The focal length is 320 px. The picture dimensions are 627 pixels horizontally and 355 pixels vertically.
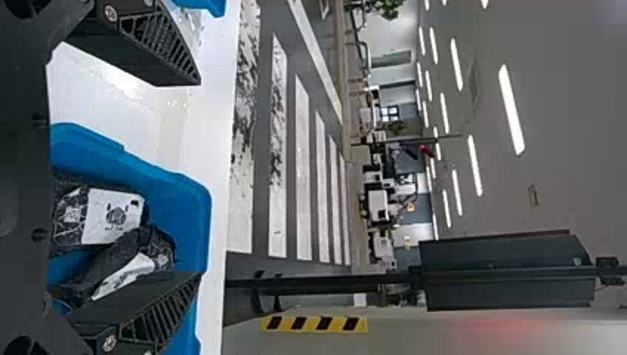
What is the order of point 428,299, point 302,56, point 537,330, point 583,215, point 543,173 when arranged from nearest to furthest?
point 428,299 < point 537,330 < point 583,215 < point 543,173 < point 302,56

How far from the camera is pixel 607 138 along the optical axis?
248.5cm

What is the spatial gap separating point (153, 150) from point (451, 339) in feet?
7.164

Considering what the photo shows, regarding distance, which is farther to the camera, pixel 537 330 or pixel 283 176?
pixel 283 176

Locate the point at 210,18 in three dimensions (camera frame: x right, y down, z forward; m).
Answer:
(-0.225, -0.329, 0.666)

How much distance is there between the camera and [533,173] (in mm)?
3904

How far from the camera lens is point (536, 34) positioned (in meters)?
3.518

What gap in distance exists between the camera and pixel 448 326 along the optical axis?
6.732ft

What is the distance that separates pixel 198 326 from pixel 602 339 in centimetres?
235.0

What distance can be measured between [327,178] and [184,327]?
15.454ft

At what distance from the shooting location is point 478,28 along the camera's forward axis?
549.5cm

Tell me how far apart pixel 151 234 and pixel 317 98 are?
4.772m

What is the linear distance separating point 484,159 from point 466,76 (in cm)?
191.3

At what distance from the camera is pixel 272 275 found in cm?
268.7

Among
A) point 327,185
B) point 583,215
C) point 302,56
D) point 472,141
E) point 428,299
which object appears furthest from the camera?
point 472,141

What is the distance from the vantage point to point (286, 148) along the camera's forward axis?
10.936 feet

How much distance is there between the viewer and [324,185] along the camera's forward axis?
4.894 metres

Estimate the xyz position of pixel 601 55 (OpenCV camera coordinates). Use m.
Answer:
(2.196, -0.938, 2.479)

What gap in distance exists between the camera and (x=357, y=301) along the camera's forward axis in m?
6.711

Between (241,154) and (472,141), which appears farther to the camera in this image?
(472,141)

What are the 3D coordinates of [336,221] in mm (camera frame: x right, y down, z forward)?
(305, 769, 5483)

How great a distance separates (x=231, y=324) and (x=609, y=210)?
117.66 inches

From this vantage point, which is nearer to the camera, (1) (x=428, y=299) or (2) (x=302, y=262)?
(1) (x=428, y=299)
